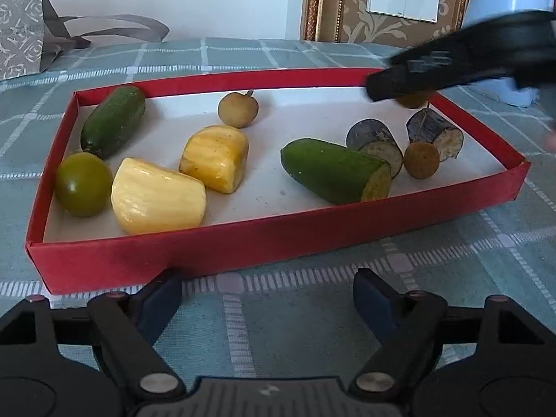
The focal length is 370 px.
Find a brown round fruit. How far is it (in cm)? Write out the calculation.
Location: (420, 157)
Edges: (419, 179), (423, 141)
Apparent size = sqrt((423 - 419)**2 + (179 - 141)**2) = 38 px
Real size ~ 2.7 cm
Depth = focal length * real size / apparent size = 370 * 2.7 / 38 = 26.3 cm
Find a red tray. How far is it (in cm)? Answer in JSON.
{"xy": [95, 264], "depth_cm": 14.1}
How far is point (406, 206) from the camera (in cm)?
18.5
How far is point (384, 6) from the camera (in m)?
0.66
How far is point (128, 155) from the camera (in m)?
0.25
